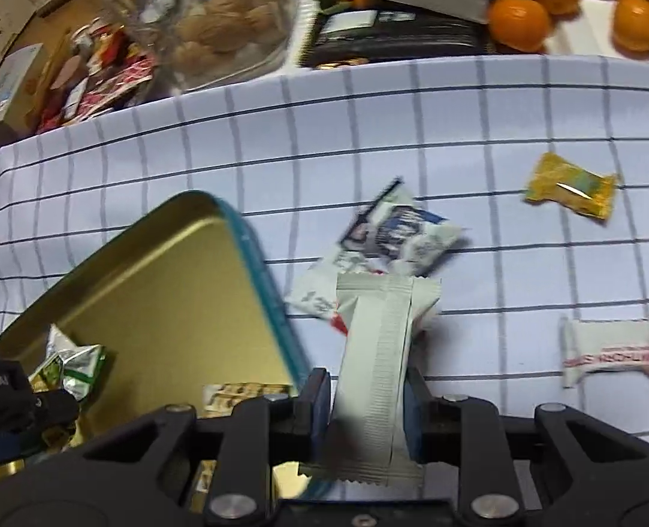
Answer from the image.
What depth does the camera see the spot at 256,139 at?
about 29.2 centimeters
Give the depth of the spot at 324,283 relative to the camera.
about 25.1 centimeters
Could you estimate how far the spot at 224,482 is from the camera?
about 6.2 centimeters
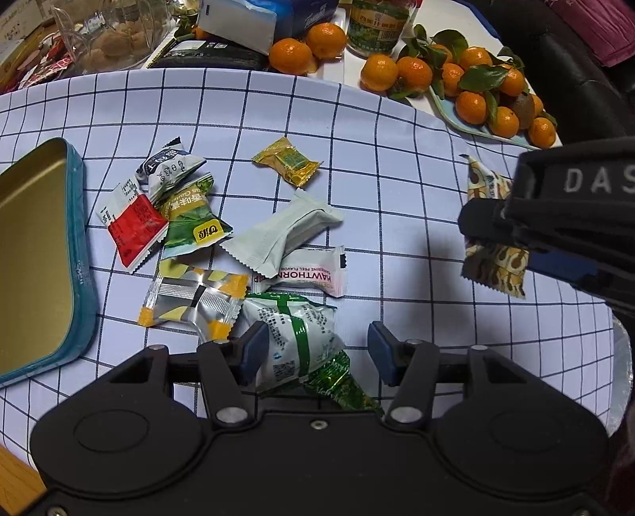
What depth does the camera see the spot at 249,291 at?
about 18.9 centimeters
Give the depth of the spot at 409,47 relative to the camera.
about 26.0 centimeters
Could you estimate how far the spot at 453,364 is from the camera?
about 8.9 centimeters
